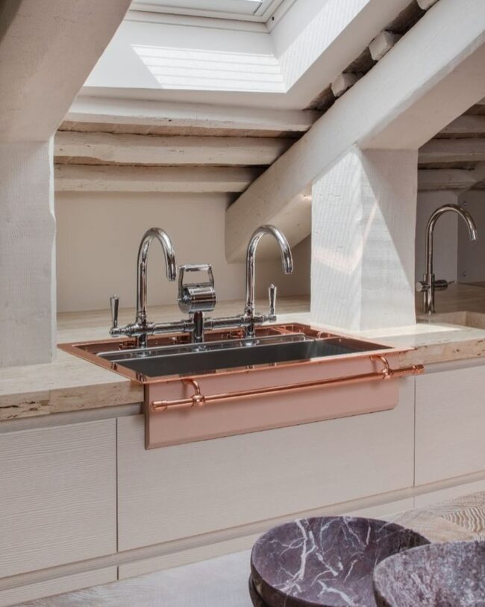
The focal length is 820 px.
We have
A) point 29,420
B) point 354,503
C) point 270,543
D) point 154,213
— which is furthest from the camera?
point 154,213

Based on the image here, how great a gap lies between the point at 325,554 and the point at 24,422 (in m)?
0.97

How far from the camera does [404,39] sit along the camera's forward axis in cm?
238

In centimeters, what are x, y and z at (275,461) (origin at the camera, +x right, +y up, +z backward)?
(9, -42, -219)

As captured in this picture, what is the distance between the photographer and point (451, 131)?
3203 millimetres

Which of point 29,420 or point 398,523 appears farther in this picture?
point 29,420

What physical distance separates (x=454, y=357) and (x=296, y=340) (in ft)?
1.63

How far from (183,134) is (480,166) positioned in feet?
5.38

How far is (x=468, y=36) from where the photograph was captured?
85.2 inches

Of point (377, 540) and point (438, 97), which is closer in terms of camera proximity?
point (377, 540)

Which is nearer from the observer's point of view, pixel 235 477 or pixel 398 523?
pixel 398 523

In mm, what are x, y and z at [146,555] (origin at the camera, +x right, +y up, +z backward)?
(-238, -626, -2029)

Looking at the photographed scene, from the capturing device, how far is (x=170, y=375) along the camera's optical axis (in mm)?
2023

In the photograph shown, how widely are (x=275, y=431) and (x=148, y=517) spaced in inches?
16.0

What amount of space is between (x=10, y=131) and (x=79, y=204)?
1.16 m

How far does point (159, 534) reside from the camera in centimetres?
204

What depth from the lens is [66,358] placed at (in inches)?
87.6

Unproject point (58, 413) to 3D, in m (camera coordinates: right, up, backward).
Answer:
(-0.43, -0.26, -1.89)

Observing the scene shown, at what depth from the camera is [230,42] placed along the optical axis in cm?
266

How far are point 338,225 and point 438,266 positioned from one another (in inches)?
58.5

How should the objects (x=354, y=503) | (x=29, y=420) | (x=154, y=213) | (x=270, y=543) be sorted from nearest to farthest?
1. (x=270, y=543)
2. (x=29, y=420)
3. (x=354, y=503)
4. (x=154, y=213)

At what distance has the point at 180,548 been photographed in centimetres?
208

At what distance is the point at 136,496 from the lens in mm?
1993
